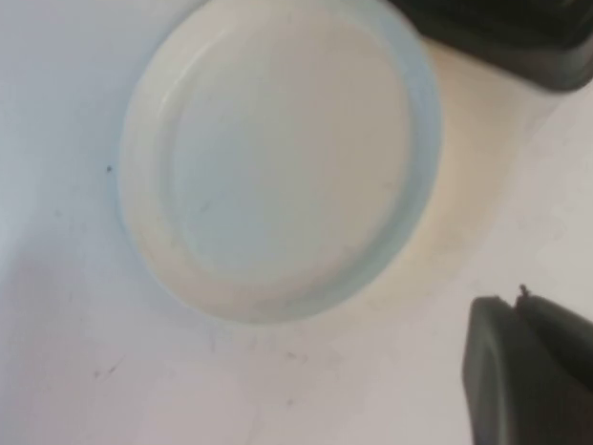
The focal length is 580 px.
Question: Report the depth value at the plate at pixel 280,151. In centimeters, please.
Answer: 33.7 cm

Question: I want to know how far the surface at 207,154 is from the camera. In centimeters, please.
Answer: 35.4 cm

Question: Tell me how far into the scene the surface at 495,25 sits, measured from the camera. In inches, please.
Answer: 10.8 in

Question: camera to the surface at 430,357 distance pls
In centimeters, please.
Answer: 29.2 cm

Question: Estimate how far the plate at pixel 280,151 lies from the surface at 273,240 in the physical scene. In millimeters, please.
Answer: 53 mm

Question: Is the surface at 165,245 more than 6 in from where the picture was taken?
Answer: Yep

